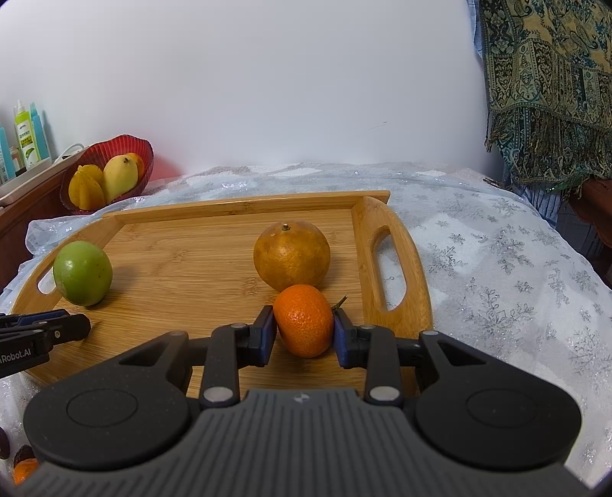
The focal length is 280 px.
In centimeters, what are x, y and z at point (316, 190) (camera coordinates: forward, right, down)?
(39.2, 2.0, -7.4)

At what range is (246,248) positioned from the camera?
0.863 feet

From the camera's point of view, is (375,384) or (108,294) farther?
(108,294)

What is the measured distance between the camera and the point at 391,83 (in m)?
0.491

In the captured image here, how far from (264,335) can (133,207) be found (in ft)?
1.311

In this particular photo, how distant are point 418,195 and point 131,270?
1.187ft

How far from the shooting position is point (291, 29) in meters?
0.443

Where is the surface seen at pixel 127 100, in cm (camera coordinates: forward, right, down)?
(52.3, -41.7, -34.0)

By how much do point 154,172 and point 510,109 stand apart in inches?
31.26

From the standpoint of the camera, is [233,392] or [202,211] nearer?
[233,392]

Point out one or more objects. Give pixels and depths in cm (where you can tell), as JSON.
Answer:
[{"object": "patterned fringed cloth", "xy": [543, 88]}, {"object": "tangerine", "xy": [305, 325], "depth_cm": 12.3}]

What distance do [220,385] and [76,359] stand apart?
19.5cm

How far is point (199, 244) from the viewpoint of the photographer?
27.9 cm

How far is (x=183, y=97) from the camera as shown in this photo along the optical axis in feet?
1.727

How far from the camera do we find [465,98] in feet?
1.584

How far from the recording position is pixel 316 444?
42mm

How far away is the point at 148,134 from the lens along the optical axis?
0.573 metres

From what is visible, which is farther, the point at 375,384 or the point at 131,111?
the point at 131,111
